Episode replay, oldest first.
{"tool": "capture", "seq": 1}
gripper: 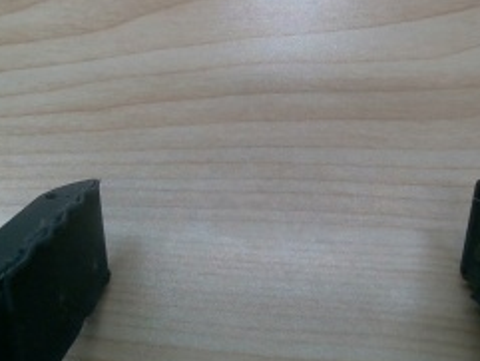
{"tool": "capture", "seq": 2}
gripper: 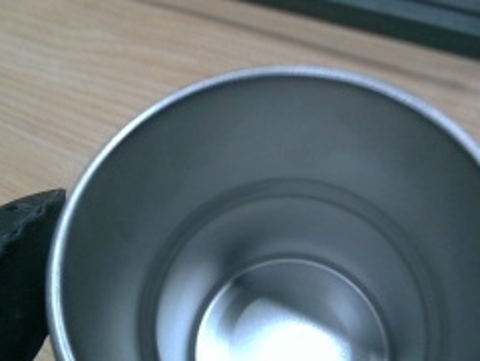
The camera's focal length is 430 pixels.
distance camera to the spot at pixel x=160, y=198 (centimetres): 10
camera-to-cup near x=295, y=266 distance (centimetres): 12
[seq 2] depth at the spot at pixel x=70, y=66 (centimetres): 24
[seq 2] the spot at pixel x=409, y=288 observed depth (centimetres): 9
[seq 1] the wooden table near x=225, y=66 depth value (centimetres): 13
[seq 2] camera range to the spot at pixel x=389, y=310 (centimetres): 10
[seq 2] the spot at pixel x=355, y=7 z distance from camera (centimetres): 22
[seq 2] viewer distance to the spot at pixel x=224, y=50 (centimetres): 23
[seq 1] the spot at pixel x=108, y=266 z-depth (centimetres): 10
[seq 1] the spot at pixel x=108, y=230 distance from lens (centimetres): 11
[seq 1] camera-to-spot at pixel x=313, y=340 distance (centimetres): 9
